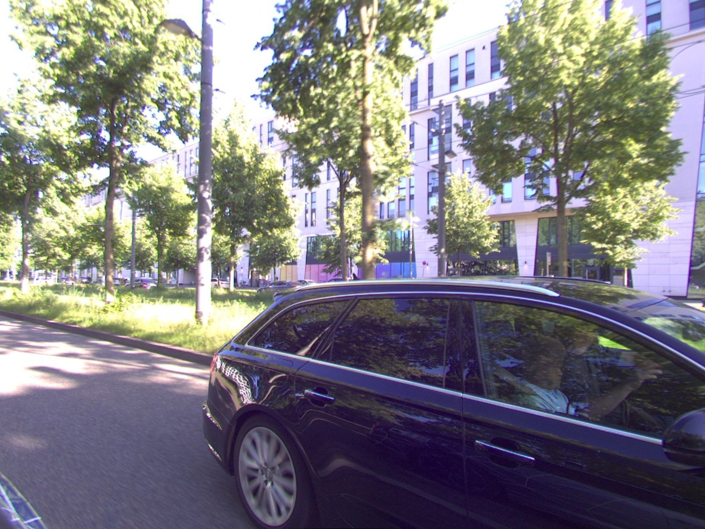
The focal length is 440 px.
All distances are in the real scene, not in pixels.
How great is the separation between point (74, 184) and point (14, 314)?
28.3 feet

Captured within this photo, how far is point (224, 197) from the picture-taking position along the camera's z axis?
27721 millimetres

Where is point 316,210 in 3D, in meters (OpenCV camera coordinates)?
(-4.93, -7.03, 58.84)

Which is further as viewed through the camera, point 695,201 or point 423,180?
point 423,180

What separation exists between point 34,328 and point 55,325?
3.60ft

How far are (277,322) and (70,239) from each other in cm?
4564

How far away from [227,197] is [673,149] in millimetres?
22906

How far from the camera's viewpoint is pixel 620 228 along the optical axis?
2382 centimetres

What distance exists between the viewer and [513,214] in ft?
131

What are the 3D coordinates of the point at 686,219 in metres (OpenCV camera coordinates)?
(24.90, -3.23, 33.25)

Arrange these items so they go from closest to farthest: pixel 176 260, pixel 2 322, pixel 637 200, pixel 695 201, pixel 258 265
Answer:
1. pixel 2 322
2. pixel 637 200
3. pixel 695 201
4. pixel 258 265
5. pixel 176 260

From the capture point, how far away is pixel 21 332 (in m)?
11.5

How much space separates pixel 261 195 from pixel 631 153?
2284 centimetres

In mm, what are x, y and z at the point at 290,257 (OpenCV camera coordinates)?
(-6039, -673, 42566)

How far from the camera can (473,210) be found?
97.5 feet

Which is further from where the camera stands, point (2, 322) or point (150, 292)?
point (150, 292)

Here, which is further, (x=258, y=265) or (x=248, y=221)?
(x=258, y=265)

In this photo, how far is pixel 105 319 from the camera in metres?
11.5

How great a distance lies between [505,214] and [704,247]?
571 inches

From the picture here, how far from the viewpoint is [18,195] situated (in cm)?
2022

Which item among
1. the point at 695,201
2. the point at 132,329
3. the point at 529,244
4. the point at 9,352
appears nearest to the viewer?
the point at 9,352

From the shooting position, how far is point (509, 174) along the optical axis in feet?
57.6

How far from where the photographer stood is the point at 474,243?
30.2m
